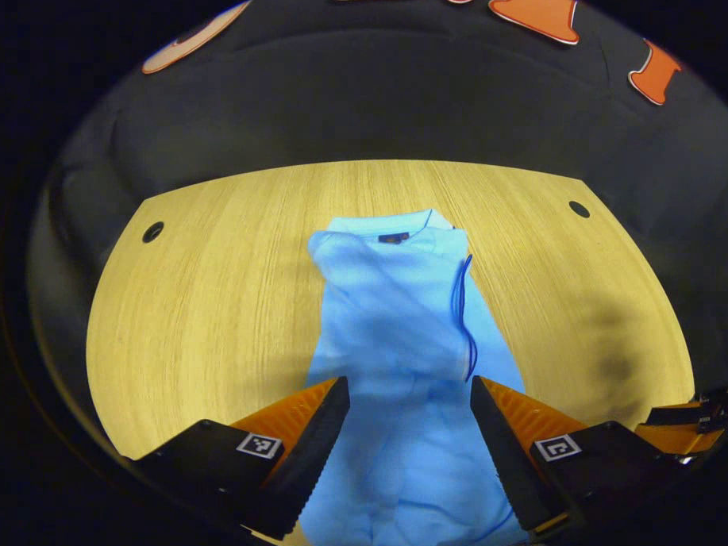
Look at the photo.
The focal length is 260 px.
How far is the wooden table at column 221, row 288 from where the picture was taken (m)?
roughly 0.297m
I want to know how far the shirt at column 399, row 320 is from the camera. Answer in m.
roughly 0.248m
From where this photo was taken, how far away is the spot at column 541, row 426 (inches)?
roughly 2.8in
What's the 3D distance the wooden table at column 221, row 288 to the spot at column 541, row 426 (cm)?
roughly 35.2cm
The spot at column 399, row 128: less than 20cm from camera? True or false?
false
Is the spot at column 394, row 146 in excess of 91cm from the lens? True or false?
false
